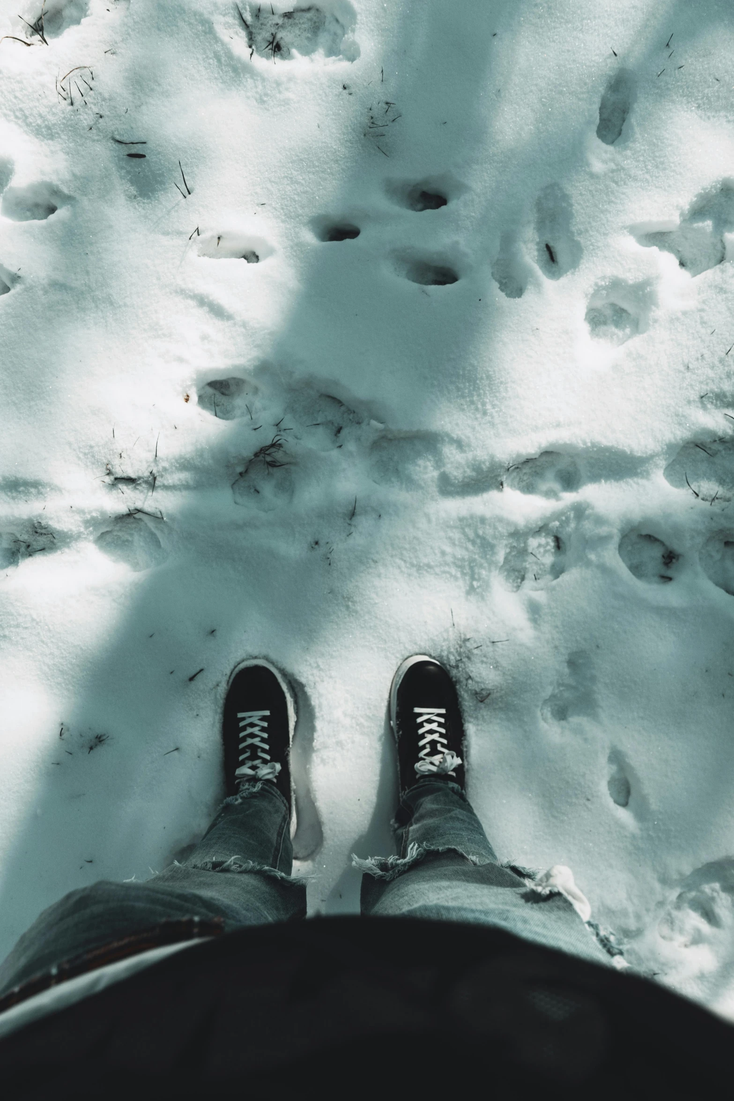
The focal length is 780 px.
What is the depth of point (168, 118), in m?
1.19
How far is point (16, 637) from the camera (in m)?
1.17
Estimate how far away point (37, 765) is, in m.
1.16
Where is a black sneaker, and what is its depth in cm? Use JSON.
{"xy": [259, 727], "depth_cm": 113.6}
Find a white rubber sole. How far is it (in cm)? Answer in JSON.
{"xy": [291, 719], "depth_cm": 116.4}
